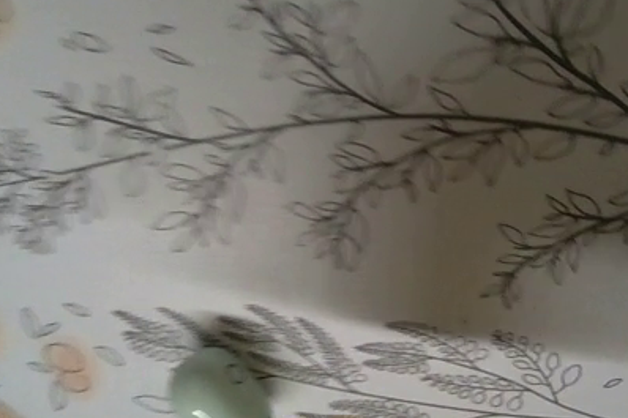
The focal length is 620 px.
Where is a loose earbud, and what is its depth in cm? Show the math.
Position in the image: (218, 395)
Opposite edges: (179, 416), (255, 373)
Size in pixels = sqrt((255 - 179)^2 + (416 - 373)^2) = 87 px
Physical size: about 1.6 cm
Depth = focal length * physical size / size in pixels = 620 * 1.6 / 87 = 11.4 cm
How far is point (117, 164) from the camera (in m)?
0.109
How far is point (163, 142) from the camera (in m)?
0.104
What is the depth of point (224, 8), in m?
0.092
